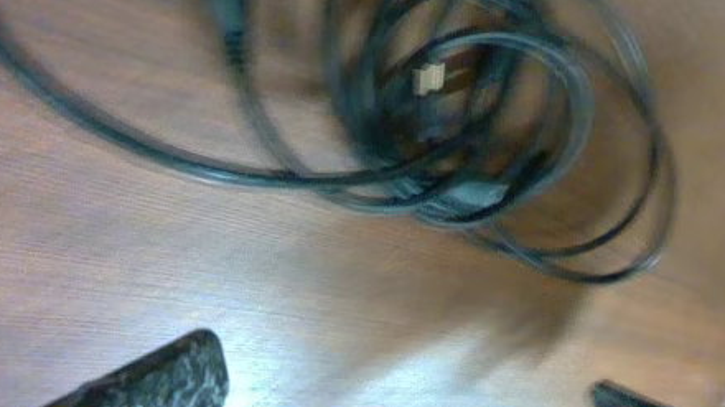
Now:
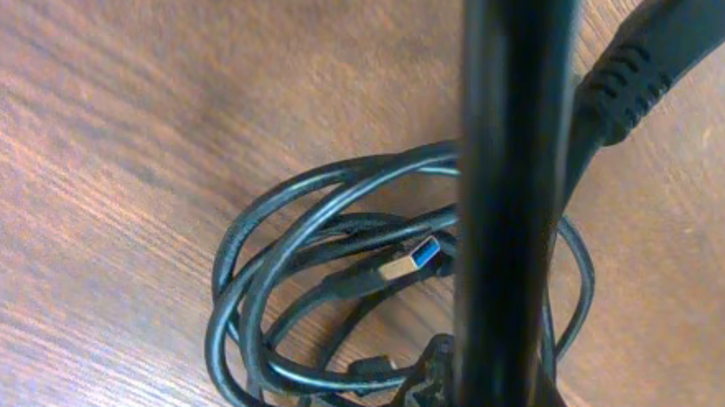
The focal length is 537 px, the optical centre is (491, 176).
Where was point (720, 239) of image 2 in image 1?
[720, 65]
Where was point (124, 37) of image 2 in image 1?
[130, 19]
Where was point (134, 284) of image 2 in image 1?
[218, 245]
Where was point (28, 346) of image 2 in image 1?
[151, 316]
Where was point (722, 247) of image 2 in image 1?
[722, 73]
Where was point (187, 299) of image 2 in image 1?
[266, 244]
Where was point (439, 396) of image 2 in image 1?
on the gripper
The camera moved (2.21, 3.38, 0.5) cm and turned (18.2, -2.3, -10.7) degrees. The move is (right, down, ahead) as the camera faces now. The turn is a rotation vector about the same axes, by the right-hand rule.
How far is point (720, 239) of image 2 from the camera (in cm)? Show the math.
In image 1: (720, 65)
Lens distortion: small
Corrected for the turn = (720, 65) rotated by (-18.2, 2.3, 10.7) degrees = (746, 283)
Shift in y = 283 − 239 = 44 px
Pixels from centre = 283 − 176 = 107 px
Depth = (focal length × move down − pixels from centre × move ahead) ÷ shift = (537 × 3.38 − 107 × 0.5) ÷ 44 = (1815.06 − 53.5) ÷ 44 = 1761.56 ÷ 44 = 40.0 cm
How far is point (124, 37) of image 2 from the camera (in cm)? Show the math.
In image 1: (130, 19)
Lens distortion: small
Corrected for the turn = (130, 19) rotated by (-18.2, 2.3, 10.7) degrees = (197, 138)
Shift in y = 138 − 37 = 101 px
Pixels from centre = 138 − 176 = -38 px
Depth = (focal length × move down − pixels from centre × move ahead) ÷ shift = (537 × 3.38 − (-38) × 0.5) ÷ 101 = (1815.06 − (-19)) ÷ 101 = 1834.06 ÷ 101 = 18.2 cm
